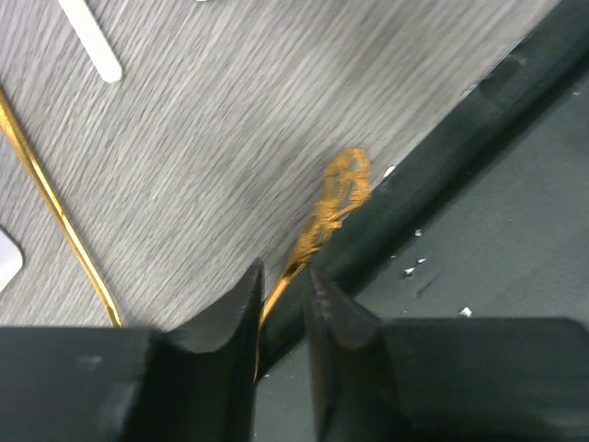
Judging by eye, point column 284, row 98 is 0.131 m from the camera.
The distance from the camera to point column 311, row 189 comes out to 0.139 m.
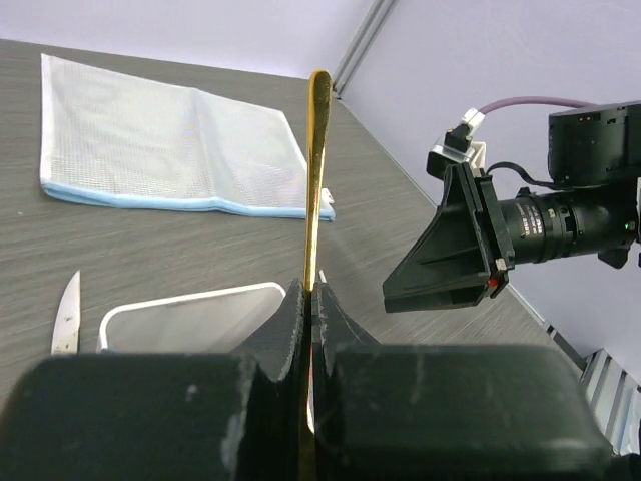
Judging by eye, point column 609, row 358 is 0.638 m from the camera.
The distance from the camera to point column 170, row 95 comes out to 0.521 m.
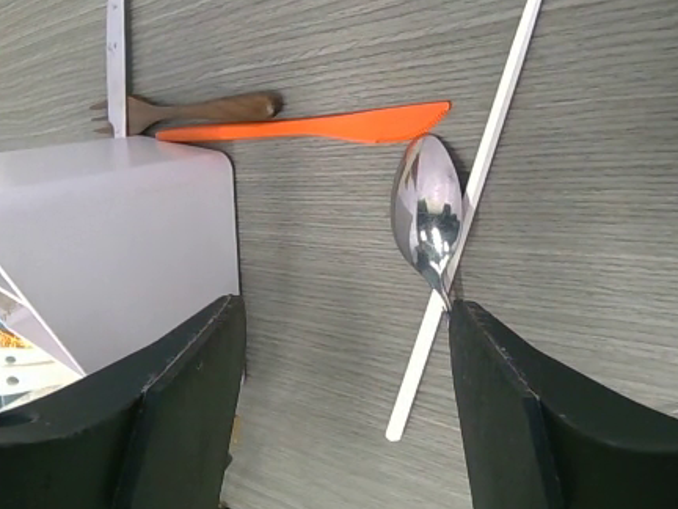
Judging by eye, point column 218, row 410 is 0.123 m from the camera.
The distance from the camera to point column 670, row 148 comes out to 0.186 m.
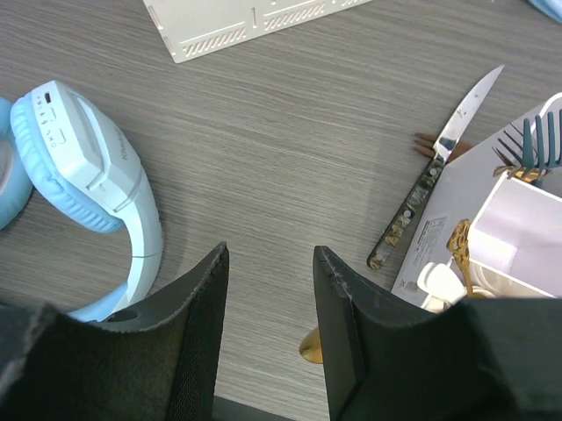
Judging by eye, point column 180, row 30 is 0.290 m from the camera.
The distance from the camera to point column 64, row 153 comes out to 0.221 m.
